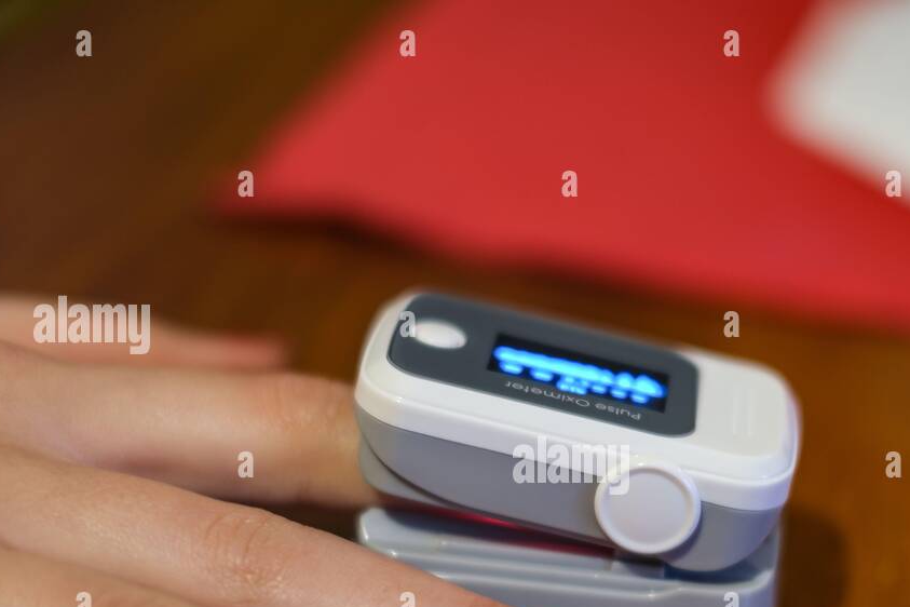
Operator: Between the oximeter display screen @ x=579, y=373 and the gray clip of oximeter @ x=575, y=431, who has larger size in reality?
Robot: gray clip of oximeter
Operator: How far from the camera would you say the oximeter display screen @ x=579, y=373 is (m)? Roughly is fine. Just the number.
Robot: 0.28
